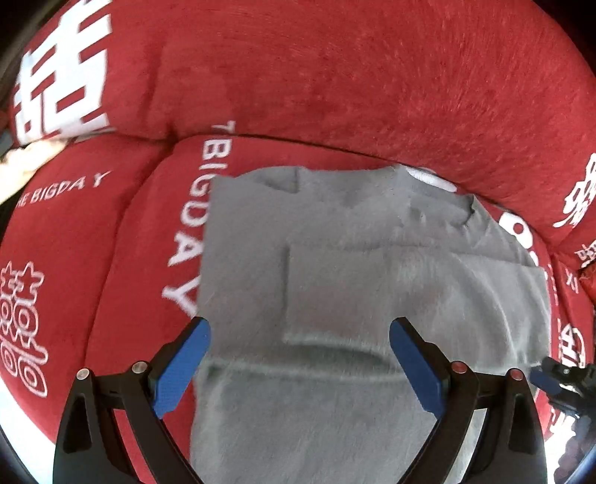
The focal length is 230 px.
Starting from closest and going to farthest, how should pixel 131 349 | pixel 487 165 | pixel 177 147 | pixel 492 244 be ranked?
pixel 131 349 → pixel 487 165 → pixel 492 244 → pixel 177 147

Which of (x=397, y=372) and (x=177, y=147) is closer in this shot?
(x=397, y=372)

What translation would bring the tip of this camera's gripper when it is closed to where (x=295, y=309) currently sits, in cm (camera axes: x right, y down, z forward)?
(-0.2, 0.6, 3.0)

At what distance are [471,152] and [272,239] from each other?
233mm

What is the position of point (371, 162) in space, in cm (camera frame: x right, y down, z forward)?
(8.4, -10.3, 24.0)

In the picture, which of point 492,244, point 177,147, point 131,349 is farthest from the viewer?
point 177,147

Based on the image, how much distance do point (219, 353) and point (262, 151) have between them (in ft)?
0.66

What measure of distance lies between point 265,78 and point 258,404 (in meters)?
0.26

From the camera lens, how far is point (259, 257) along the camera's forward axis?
6.71 inches

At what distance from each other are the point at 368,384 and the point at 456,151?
24.4 centimetres

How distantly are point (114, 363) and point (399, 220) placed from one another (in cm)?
30.4

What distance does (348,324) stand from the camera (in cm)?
16.1

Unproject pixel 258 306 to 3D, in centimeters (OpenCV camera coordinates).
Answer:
(-2.8, 3.8, 15.7)

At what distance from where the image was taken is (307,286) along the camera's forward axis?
0.17 meters

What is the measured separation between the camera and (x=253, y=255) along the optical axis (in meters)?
0.17

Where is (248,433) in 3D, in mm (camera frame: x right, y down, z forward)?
(-35, 127, 122)

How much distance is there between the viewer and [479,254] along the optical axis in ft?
0.68

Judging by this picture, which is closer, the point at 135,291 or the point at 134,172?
the point at 135,291

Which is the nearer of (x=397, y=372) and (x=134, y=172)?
(x=397, y=372)

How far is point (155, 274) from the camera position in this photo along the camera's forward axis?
174 millimetres

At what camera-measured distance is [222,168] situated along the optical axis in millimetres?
224

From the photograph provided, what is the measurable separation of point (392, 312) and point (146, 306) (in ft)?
0.68

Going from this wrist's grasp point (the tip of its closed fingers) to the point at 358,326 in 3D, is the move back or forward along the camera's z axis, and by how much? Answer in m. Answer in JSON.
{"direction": "forward", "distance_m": 0.031}

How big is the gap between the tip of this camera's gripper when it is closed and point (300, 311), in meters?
0.03

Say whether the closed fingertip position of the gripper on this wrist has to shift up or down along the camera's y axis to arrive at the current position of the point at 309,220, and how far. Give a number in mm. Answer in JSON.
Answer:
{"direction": "up", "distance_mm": 61}

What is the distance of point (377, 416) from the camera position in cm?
13.5

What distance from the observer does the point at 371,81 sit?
0.15 metres
